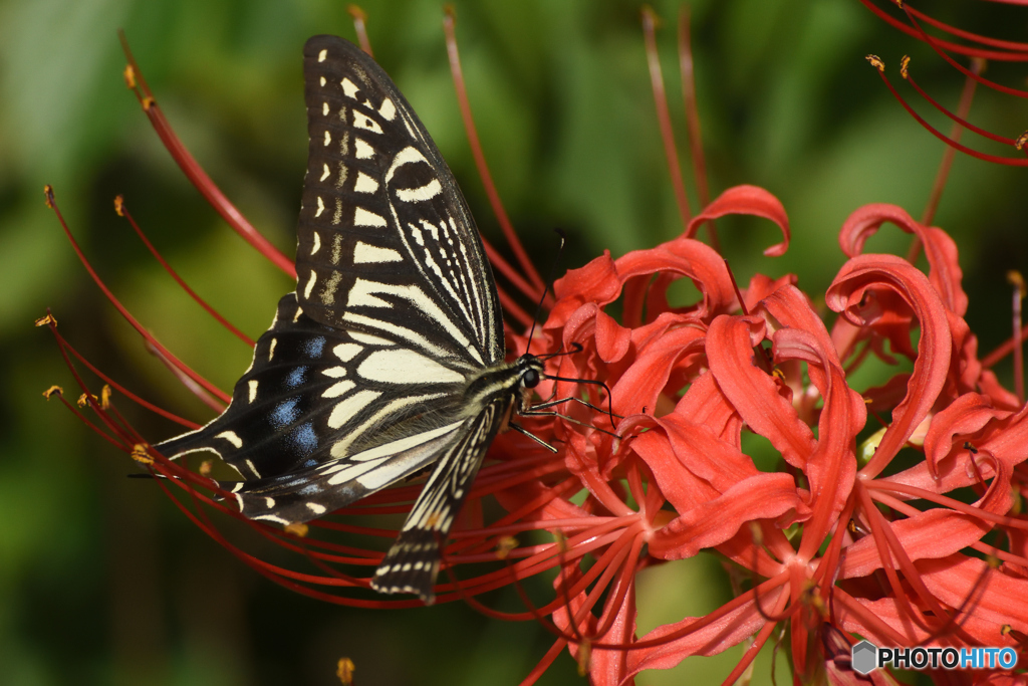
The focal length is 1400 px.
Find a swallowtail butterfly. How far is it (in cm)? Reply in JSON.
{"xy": [370, 332], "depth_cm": 16.4}
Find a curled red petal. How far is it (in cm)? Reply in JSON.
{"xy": [928, 341], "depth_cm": 14.0}
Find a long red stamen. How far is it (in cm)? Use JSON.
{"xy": [488, 178], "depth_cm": 17.3}
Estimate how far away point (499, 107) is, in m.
0.193
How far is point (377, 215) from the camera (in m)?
0.159
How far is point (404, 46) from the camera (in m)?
0.192
